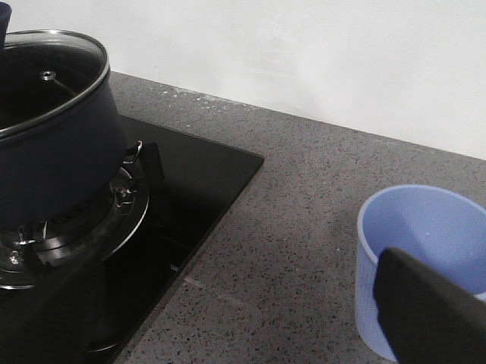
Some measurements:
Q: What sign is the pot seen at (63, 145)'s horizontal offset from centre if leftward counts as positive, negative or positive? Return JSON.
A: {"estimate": "positive"}
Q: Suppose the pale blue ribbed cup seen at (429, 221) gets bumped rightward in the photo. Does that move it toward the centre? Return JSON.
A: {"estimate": "no"}
